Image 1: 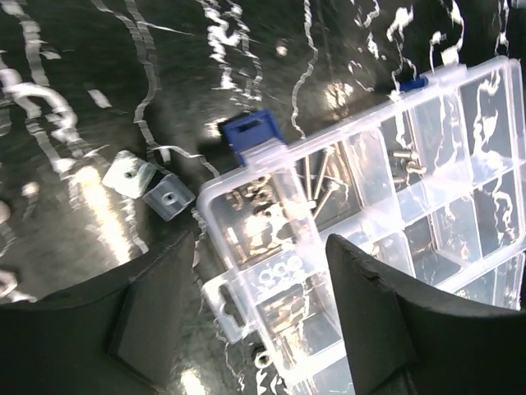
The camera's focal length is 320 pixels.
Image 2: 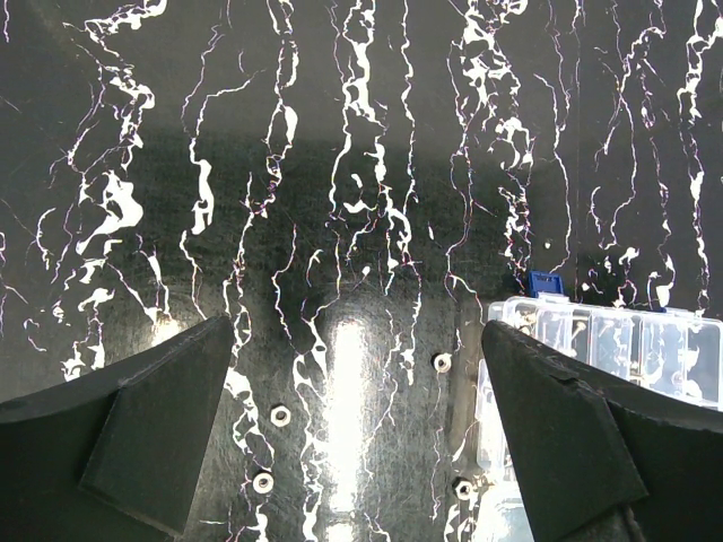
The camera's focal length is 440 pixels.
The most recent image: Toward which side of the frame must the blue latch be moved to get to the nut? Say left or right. left
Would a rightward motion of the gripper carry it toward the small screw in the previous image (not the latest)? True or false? True
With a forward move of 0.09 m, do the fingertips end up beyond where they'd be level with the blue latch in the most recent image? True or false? False
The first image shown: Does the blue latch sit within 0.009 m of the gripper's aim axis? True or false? False
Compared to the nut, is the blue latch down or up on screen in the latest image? up
